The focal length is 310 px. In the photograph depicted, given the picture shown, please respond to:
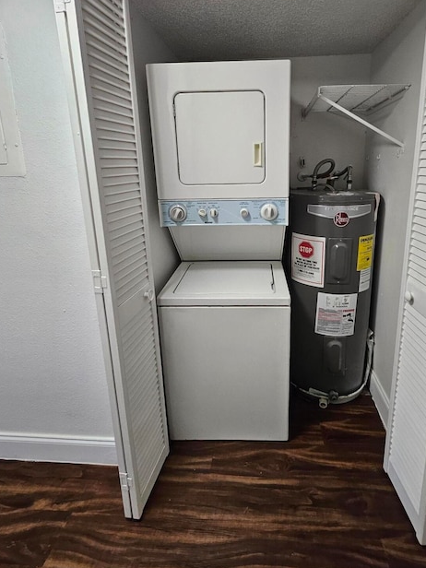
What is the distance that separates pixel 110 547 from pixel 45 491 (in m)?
0.50

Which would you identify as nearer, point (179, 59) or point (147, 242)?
point (147, 242)

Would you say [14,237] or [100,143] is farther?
[14,237]

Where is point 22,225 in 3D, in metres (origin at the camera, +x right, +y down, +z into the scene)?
(-0.89, -0.30, 1.53)

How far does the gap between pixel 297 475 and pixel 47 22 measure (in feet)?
7.91

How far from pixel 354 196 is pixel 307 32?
3.38ft

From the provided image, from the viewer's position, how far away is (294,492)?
1.66 metres

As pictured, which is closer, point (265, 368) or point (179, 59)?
point (265, 368)

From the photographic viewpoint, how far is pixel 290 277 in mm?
2084

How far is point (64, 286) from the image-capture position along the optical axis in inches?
63.7

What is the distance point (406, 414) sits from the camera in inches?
56.5

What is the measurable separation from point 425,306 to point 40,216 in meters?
1.74

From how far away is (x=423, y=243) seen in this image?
3.89 ft

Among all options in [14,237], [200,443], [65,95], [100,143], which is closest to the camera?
[100,143]

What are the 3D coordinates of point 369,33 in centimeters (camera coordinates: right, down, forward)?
(95, -152, 163)

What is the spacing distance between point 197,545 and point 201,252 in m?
1.41

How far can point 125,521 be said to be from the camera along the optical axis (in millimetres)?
1628

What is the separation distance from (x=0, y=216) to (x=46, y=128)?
477mm

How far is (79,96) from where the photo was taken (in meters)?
0.99

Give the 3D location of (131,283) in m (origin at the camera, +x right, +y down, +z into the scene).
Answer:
(-0.34, -0.02, 1.39)

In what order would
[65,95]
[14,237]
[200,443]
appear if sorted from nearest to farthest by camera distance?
1. [65,95]
2. [14,237]
3. [200,443]

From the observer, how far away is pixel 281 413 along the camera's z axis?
185 centimetres

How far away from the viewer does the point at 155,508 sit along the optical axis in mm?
1657
